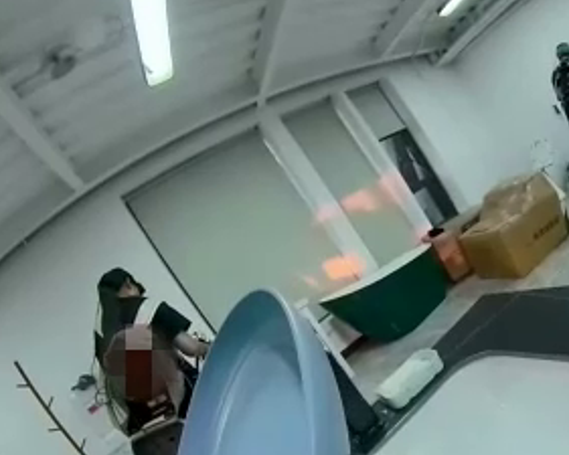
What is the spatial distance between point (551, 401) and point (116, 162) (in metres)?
3.225

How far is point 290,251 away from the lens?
10.178 feet

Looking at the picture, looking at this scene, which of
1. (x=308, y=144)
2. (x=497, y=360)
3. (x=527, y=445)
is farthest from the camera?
(x=308, y=144)

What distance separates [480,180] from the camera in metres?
3.688

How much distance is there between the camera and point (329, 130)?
3.668 metres

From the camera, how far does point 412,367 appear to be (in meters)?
0.450

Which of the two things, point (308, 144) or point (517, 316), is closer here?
point (517, 316)

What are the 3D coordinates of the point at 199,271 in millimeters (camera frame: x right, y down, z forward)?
(-804, 396, 2894)

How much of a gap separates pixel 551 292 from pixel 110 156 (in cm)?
320.9

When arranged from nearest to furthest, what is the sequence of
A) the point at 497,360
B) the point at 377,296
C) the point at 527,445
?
the point at 527,445
the point at 497,360
the point at 377,296

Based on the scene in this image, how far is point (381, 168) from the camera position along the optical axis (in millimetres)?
3560

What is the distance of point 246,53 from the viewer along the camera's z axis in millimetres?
2813

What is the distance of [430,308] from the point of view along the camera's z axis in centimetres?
244.5

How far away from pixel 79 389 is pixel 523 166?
5911 mm

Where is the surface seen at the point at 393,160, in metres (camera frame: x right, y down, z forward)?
(1.385, -0.914, 3.907)

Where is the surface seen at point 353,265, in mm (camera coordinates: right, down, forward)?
(710, 387, 3128)

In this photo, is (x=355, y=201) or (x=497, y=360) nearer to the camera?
(x=497, y=360)

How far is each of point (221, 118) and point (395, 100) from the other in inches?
88.80

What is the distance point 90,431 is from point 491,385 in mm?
2975

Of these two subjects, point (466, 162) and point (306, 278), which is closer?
point (306, 278)

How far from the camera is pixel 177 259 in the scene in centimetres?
289.5

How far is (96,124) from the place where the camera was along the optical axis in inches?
95.60

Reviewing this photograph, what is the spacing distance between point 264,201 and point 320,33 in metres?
1.817
